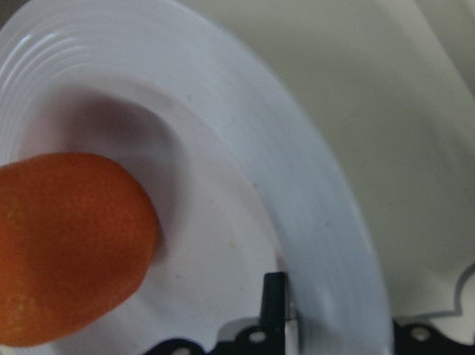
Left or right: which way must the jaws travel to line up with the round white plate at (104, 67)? For the round white plate at (104, 67), it's left.
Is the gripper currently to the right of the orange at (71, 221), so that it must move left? yes
